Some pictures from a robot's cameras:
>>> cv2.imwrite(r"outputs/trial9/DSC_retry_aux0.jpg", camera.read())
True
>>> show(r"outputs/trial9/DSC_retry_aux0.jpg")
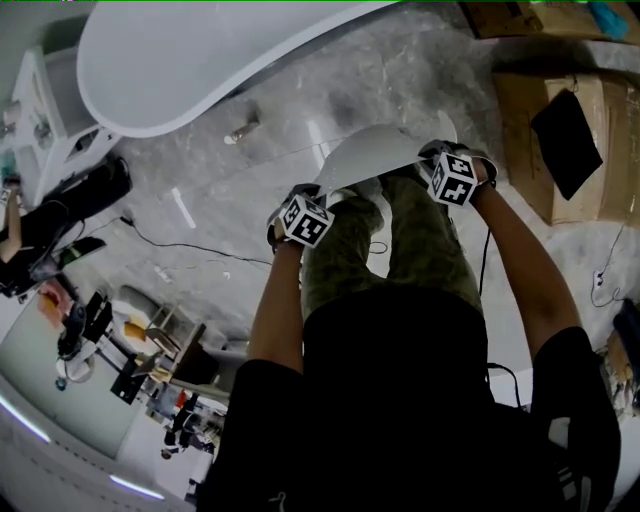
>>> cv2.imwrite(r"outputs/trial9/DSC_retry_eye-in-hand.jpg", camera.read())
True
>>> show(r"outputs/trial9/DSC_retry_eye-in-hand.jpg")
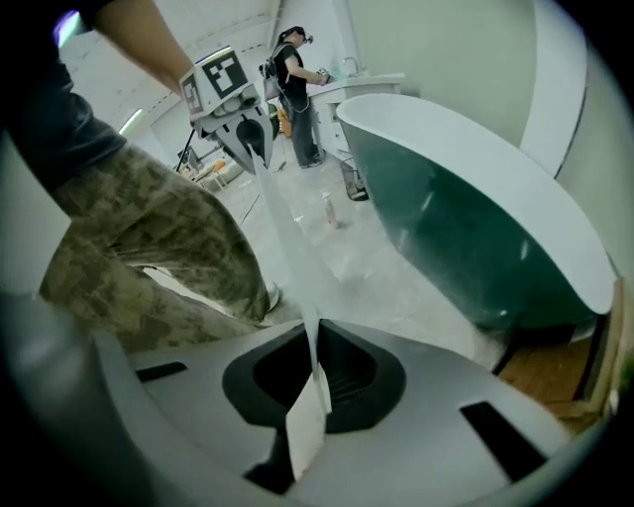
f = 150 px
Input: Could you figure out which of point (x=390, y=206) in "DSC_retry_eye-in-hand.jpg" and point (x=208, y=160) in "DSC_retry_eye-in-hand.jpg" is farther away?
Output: point (x=208, y=160) in "DSC_retry_eye-in-hand.jpg"
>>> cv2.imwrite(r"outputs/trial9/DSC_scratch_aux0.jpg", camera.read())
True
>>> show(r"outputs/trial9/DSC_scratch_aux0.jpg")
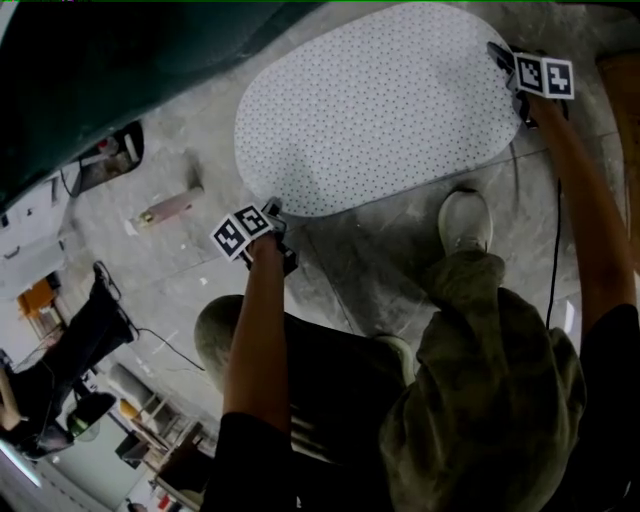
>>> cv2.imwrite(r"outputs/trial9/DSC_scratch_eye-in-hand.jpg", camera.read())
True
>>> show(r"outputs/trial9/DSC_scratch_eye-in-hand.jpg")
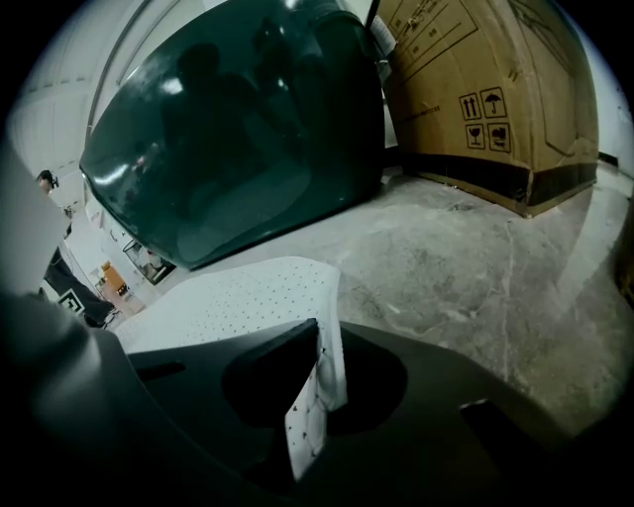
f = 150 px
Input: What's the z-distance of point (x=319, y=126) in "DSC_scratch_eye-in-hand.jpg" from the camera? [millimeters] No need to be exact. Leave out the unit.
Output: 238
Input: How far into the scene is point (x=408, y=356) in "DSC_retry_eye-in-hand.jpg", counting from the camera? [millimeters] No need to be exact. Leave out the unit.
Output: 56
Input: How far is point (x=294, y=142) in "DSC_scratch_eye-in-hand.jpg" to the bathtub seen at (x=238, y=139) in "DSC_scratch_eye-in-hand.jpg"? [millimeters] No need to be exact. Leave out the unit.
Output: 110
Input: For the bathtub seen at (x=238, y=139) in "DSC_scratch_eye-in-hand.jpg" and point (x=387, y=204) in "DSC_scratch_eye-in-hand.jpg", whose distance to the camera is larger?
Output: point (x=387, y=204) in "DSC_scratch_eye-in-hand.jpg"
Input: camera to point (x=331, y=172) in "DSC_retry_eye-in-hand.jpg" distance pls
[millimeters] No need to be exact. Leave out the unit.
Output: 1467
